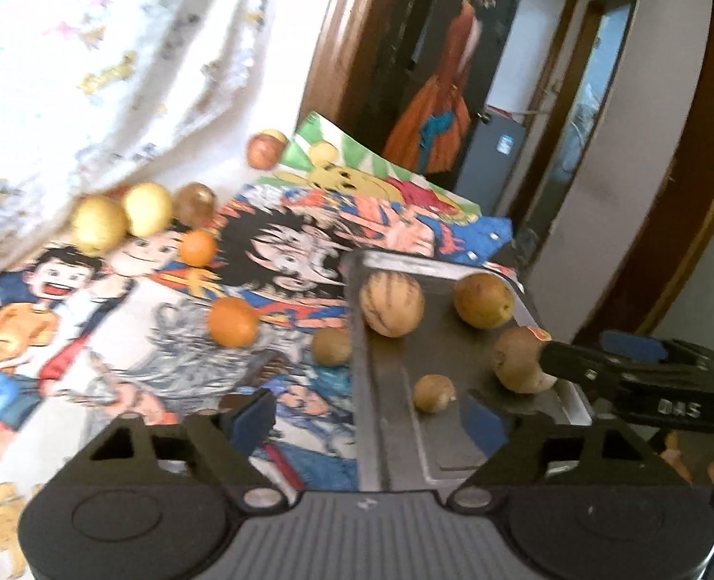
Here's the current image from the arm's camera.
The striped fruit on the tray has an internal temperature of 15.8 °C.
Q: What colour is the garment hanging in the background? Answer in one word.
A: Orange
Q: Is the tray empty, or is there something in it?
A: The tray is not empty, as it has some fruit in it.
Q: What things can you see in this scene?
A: I can see assorted fruit, a tray, cartoon-printed coverings, a patterned curtain-like cloth, an orange garment hanging in the background and a black gripper.
Q: Need depth of the metal tray at 394,373 from the camera.
A: Looks like 25.9 cm.
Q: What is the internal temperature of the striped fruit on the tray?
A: The striped fruit's internal temperature is 15.8 °C.
